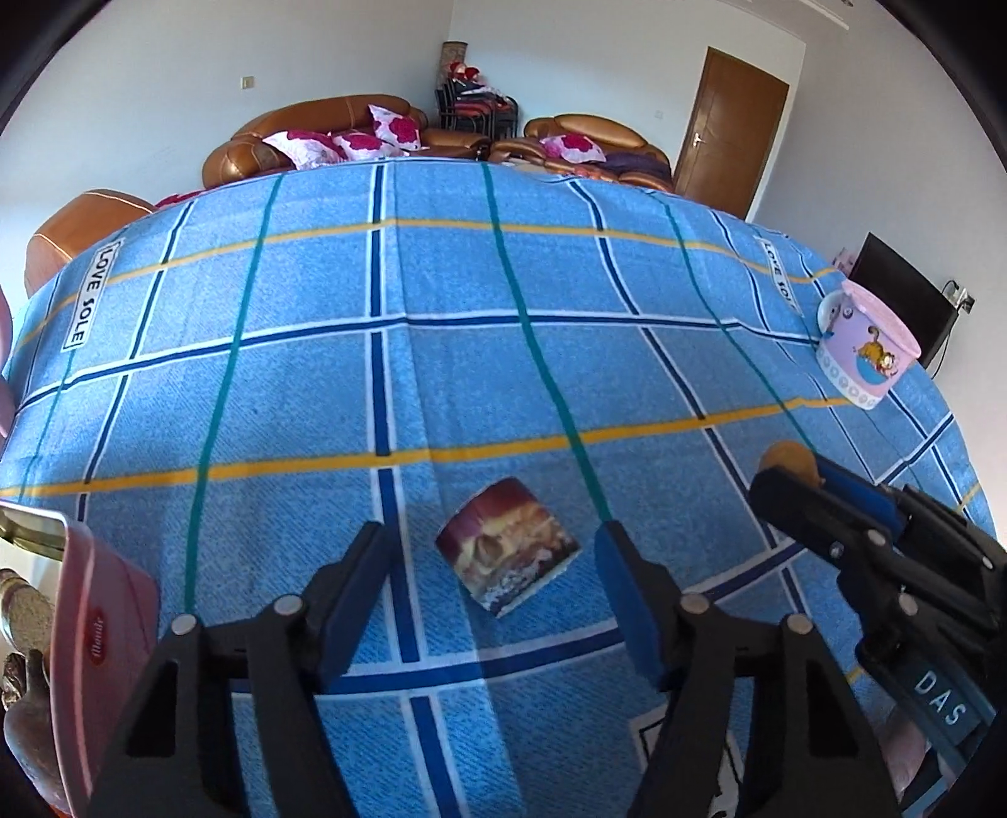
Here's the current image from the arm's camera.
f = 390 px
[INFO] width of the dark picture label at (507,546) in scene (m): 0.03
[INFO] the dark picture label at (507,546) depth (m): 0.10
